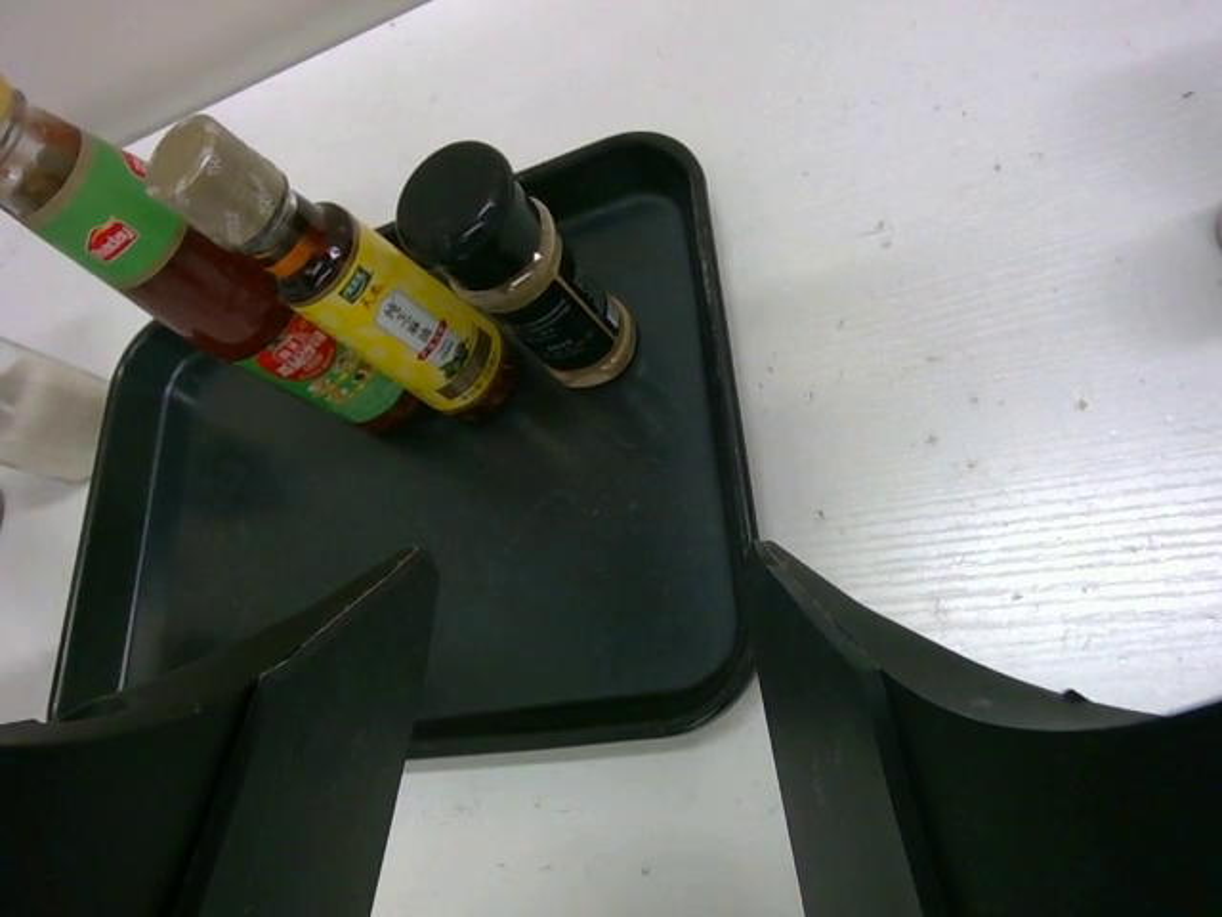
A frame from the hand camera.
Input: Judging by the image, how wide do you think the slim bottle at (x=337, y=272) is?
Output: 4cm
Input: To pick up the small dark bottle at (x=468, y=220), how wide is it across?
Output: 4cm
Input: Depth of the slim bottle at (x=337, y=272) from the viewer?
Output: 24cm
Input: So how long's the slim bottle at (x=337, y=272)?
Output: 15cm
Input: Measure the straight-line distance from the small dark bottle at (x=468, y=220) to the slim bottle at (x=337, y=272).
Output: 5cm
